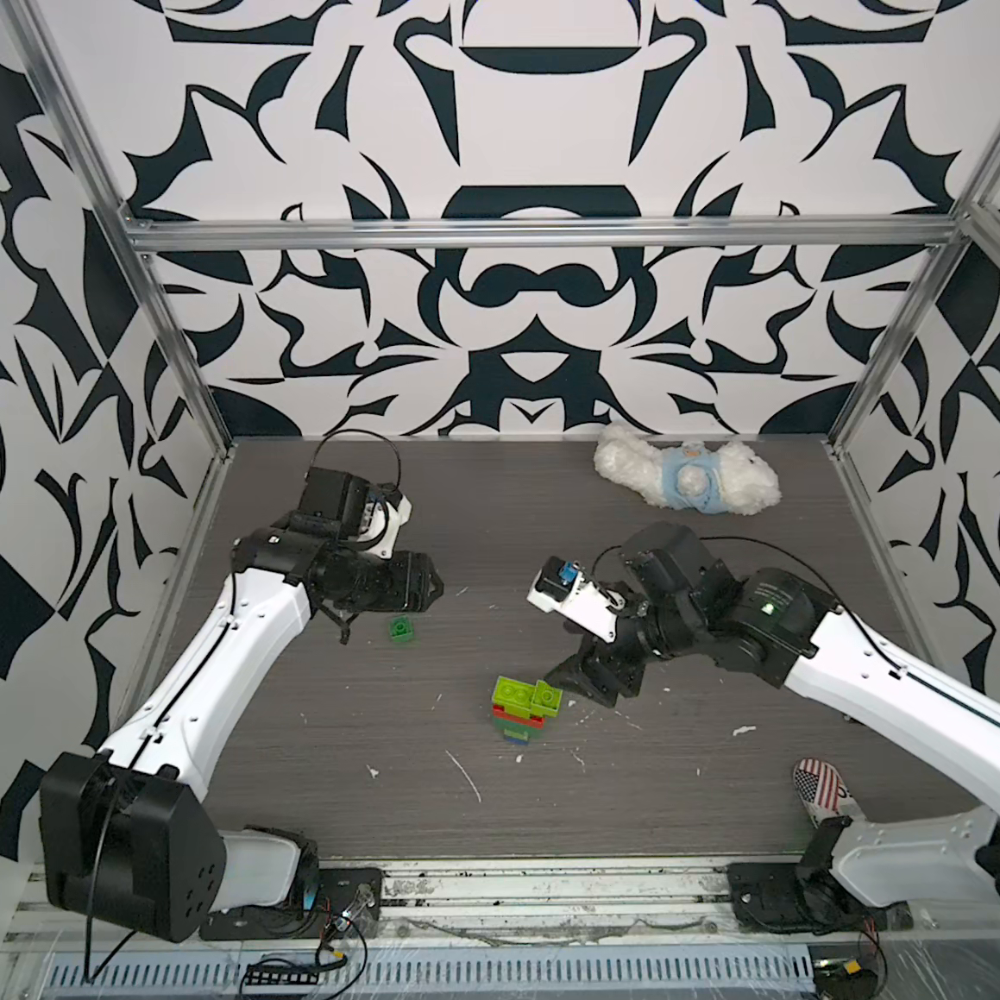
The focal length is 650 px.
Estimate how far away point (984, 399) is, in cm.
91.4
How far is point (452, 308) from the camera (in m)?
1.065
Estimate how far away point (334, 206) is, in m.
0.929
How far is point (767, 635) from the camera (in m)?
0.492
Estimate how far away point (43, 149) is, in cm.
80.3
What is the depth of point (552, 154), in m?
0.881
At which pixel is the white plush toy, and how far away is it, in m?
(690, 476), 1.014 m
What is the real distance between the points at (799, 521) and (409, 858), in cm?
81.2
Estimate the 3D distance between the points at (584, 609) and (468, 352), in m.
0.642
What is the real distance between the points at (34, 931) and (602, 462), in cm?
93.7
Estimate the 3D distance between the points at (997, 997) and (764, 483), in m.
0.672
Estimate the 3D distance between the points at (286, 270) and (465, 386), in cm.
35.2
